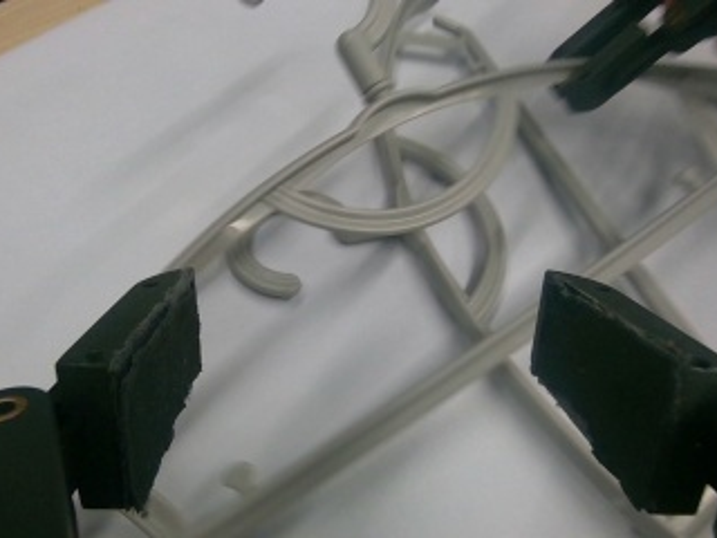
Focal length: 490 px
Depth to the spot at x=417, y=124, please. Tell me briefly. Looking through the camera, the spot at x=417, y=124 is about 11.9in away.
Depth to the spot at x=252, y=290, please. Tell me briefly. Looking through the camera, the spot at x=252, y=290 is about 8.7in away.
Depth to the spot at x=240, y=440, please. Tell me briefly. Looking through the camera, the spot at x=240, y=440 is about 7.2in away.
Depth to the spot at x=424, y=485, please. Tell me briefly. Looking through the camera, the spot at x=424, y=485 is about 7.2in away.
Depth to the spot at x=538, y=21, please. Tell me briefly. Looking through the camera, the spot at x=538, y=21 is about 15.2in away.
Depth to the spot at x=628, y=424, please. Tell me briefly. Looking through the camera, the spot at x=628, y=424 is about 3.1in away.
